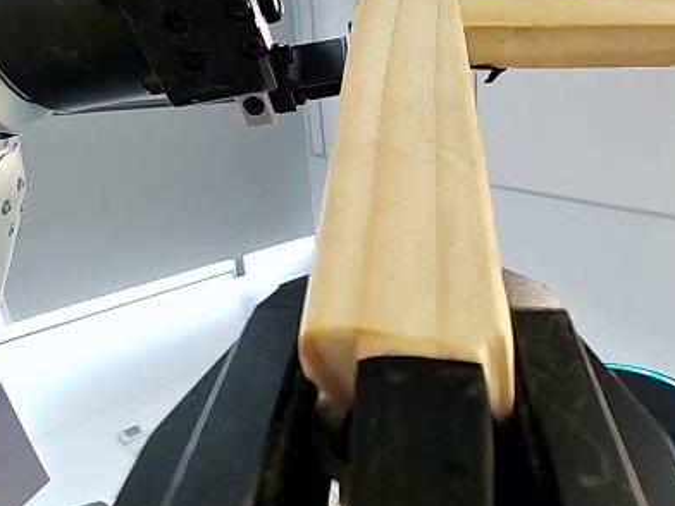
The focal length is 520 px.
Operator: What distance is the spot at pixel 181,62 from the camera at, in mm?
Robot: approx. 170 mm
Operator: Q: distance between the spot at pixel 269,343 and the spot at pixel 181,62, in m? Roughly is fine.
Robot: approx. 0.13 m
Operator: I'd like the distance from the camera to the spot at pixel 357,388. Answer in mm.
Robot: approx. 62 mm
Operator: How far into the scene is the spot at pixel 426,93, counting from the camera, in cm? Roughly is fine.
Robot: approx. 9 cm
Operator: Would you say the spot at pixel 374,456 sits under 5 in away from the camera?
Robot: yes
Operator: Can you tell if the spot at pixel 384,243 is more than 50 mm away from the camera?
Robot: yes
